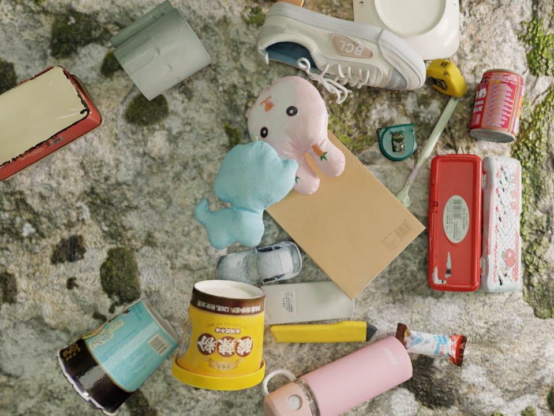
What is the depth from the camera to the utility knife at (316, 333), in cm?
75.8
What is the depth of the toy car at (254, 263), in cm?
74.5
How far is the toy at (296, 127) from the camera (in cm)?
73.5
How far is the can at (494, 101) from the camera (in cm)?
77.7
